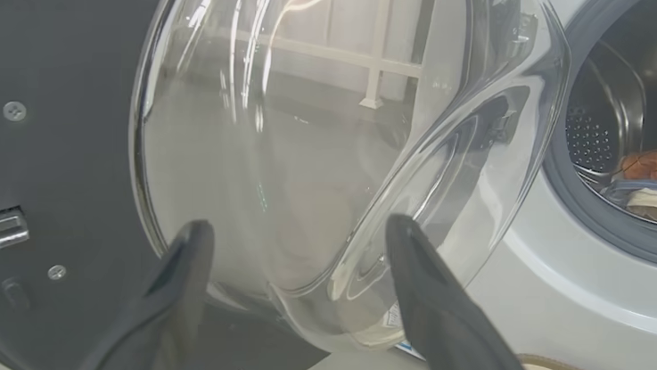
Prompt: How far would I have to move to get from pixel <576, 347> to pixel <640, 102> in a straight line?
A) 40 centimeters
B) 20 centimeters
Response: A

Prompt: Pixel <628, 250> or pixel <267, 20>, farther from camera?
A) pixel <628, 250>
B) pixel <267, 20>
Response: A

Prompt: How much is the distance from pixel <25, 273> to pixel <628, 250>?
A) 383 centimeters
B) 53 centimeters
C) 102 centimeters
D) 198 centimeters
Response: B

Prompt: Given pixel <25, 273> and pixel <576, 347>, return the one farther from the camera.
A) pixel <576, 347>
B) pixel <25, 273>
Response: A

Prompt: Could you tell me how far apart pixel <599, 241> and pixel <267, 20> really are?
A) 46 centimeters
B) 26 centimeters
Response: A

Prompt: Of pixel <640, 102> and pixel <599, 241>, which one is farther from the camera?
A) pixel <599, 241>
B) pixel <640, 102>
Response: B

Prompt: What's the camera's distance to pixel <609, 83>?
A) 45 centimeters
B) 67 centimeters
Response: B

